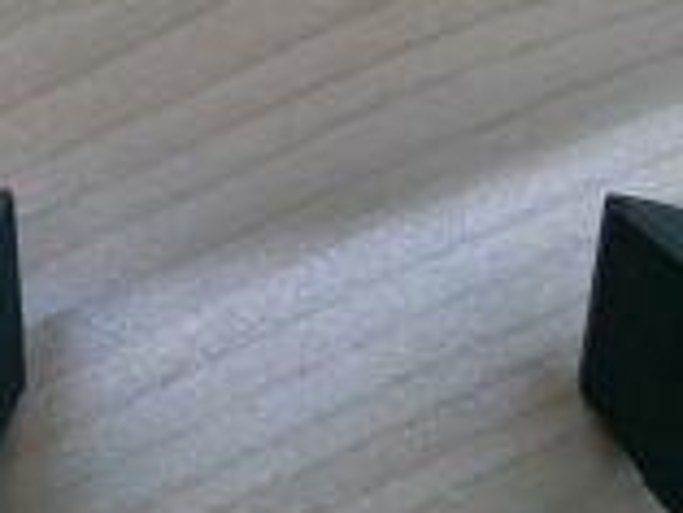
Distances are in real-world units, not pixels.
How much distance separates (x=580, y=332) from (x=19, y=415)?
0.065 meters

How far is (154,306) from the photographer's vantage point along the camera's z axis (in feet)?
0.361

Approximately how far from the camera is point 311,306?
11.2 centimetres

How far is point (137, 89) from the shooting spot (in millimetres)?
123

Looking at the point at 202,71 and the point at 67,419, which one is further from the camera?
the point at 202,71

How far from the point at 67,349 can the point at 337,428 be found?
0.104ft

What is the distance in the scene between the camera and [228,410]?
0.347 ft

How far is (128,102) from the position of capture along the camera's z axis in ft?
0.401

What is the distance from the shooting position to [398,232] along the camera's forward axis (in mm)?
118

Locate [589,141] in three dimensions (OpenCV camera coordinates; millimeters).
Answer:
(32, -15, 128)

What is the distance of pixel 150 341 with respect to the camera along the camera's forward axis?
0.355 feet

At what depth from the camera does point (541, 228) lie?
4.76 inches

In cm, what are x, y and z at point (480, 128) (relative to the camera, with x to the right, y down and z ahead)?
(1.8, -1.7, 12.7)

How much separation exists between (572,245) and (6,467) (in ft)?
0.235

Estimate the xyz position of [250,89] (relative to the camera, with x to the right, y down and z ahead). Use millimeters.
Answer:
(-12, -22, 125)

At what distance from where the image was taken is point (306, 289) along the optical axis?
11.4 cm

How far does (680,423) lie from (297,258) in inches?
1.88

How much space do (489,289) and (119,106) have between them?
0.172 feet

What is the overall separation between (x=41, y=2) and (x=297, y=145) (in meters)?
0.043
